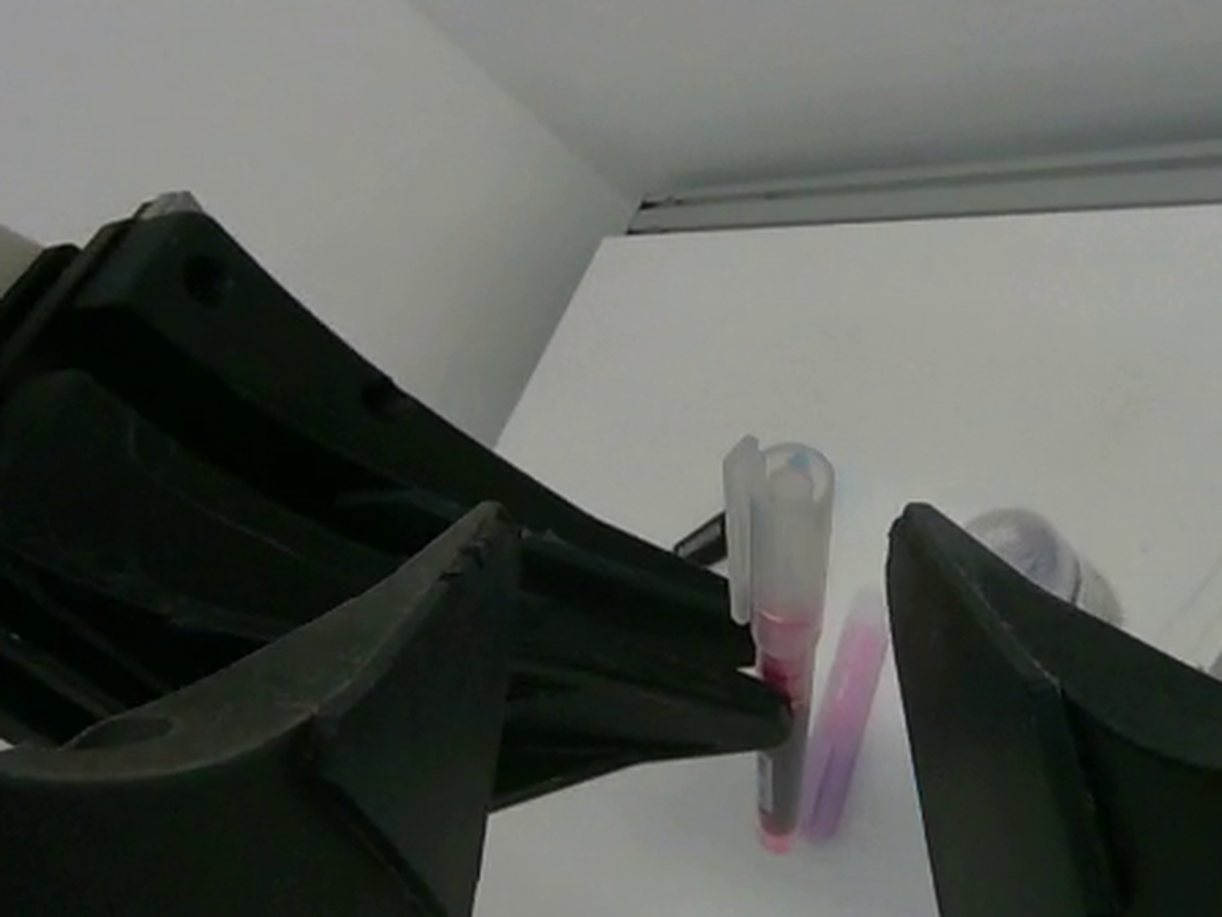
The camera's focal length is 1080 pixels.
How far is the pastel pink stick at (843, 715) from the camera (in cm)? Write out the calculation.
True span ~ 11.9 cm
Endpoints: (809, 839), (877, 592)
Span in the image = sqrt((877 - 809)**2 + (839 - 592)**2) = 256 px
Depth = focal length * true span / span in the image = 1080 * 11.9 / 256 = 50.2 cm
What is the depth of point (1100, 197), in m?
0.603
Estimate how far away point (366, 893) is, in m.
0.083
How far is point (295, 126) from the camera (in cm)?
82.6
